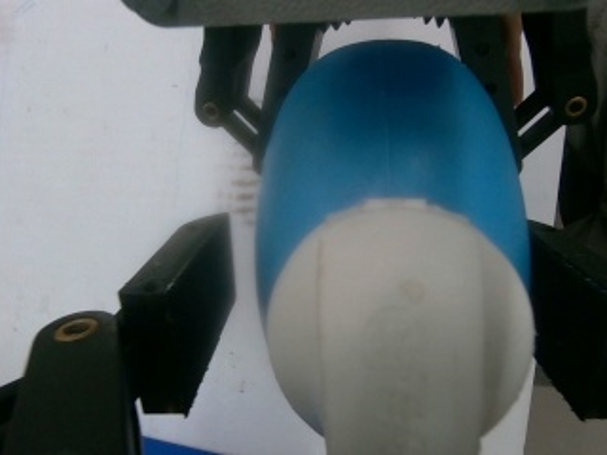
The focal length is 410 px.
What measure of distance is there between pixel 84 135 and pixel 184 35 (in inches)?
4.89

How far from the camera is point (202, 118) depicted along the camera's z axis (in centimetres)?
10.1

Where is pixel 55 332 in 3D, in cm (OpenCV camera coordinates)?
(-4.7, 2.0, 8.0)

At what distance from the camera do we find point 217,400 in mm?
339

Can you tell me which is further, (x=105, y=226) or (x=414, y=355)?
(x=105, y=226)

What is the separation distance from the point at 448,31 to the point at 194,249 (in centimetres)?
30.0

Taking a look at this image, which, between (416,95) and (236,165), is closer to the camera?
(416,95)

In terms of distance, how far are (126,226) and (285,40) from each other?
1.015 feet

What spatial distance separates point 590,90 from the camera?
3.21 inches

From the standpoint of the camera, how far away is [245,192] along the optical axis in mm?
338

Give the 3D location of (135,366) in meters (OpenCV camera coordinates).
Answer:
(-0.035, 0.029, 0.087)

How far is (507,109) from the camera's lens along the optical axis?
0.275 ft

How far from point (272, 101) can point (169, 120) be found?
0.934ft

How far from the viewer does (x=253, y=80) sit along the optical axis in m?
0.337

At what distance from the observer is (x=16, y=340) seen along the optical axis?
1.230ft

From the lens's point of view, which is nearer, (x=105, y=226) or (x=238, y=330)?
(x=238, y=330)

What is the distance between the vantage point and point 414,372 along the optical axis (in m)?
0.038

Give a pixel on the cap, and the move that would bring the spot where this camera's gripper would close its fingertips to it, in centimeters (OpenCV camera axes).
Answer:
(399, 332), offset (-0.7, 0.3, -7.4)
